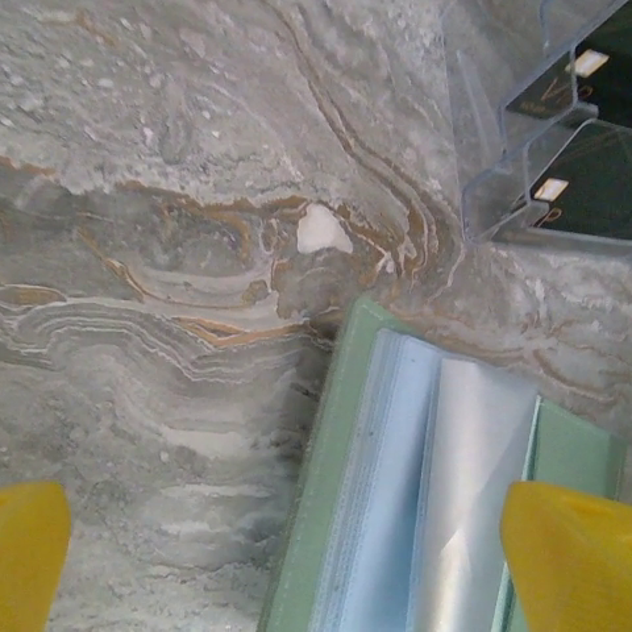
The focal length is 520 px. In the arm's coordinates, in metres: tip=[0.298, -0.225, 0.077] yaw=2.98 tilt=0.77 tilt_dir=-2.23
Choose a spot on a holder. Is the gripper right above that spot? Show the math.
Holder: at (627, 79)
Where the gripper would land: (194, 481)
Gap right in the picture ≈ 0.136 m
Gap up in the picture ≈ 0.136 m
Picture right, in the arm's axes = (cos(yaw), sin(yaw)) = (cos(2.98), sin(2.98)) = (-0.987, 0.161)
Picture up, in the arm's axes = (-sin(yaw), cos(yaw)) = (-0.161, -0.987)
Move = gap right * picture right + gap up * picture up = 0.136 * (-0.987, 0.161) + 0.136 * (-0.161, -0.987) = (-0.156, -0.112) m
Goal = tip + move = (0.298, -0.225) + (-0.156, -0.112) = (0.142, -0.337) m
Length of the move = sqrt((-0.156)^2 + (-0.112)^2) = 0.192 m
Lined up (within 0.02 m)? 0.192 >= 0.02, so no
